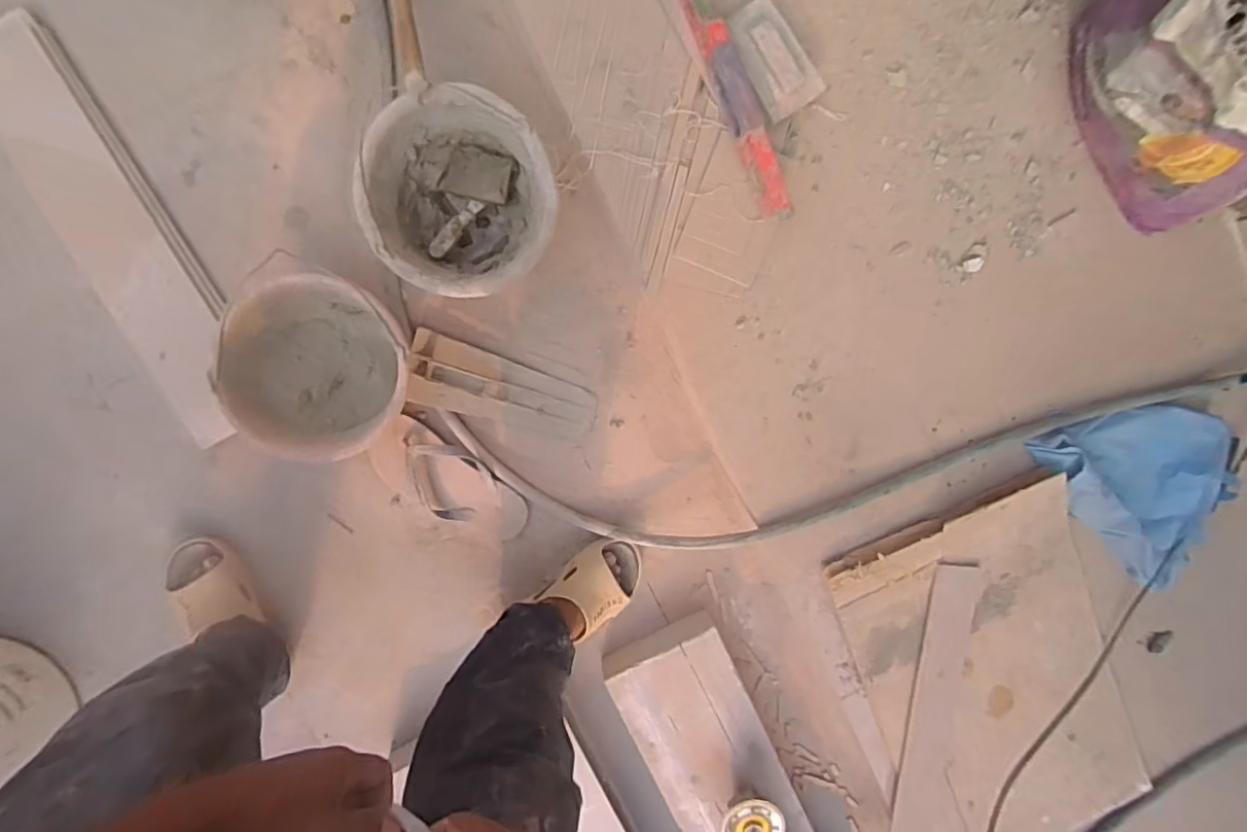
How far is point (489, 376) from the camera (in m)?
0.94
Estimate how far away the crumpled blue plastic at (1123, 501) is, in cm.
102.9
